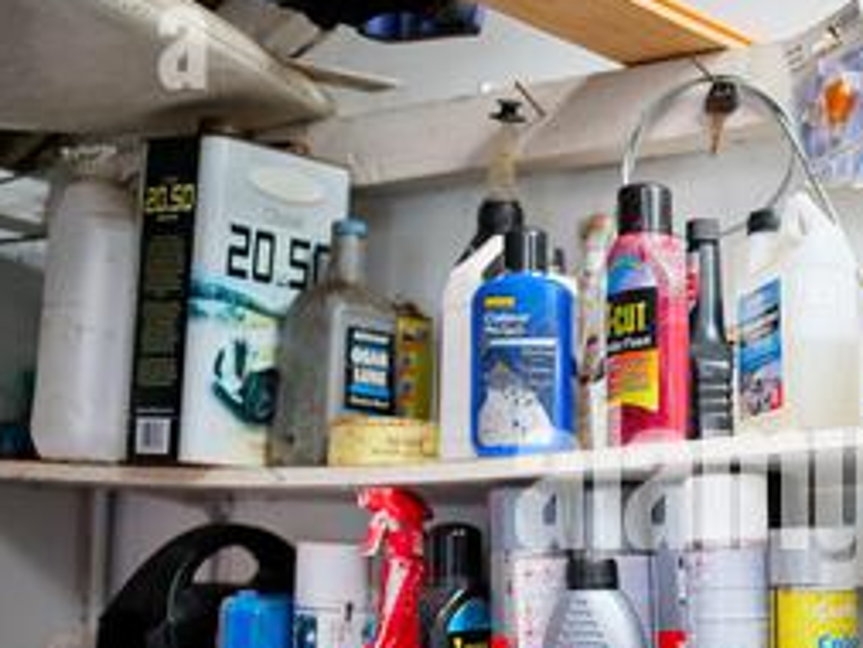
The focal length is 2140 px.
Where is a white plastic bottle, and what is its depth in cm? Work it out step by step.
Pixel: (86, 318)
Edges: (80, 462), (97, 165)
Size in pixels = √((97 - 80)² + (462 - 165)²) = 297 px
True size ≈ 28.6 cm
Depth = focal length · true size / size in pixels = 2140 · 28.6 / 297 = 206.1 cm
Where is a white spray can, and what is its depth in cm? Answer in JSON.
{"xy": [728, 629], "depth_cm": 174.0}
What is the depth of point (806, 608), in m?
1.727
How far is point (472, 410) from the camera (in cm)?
189.1
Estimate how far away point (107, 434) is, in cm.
205.9
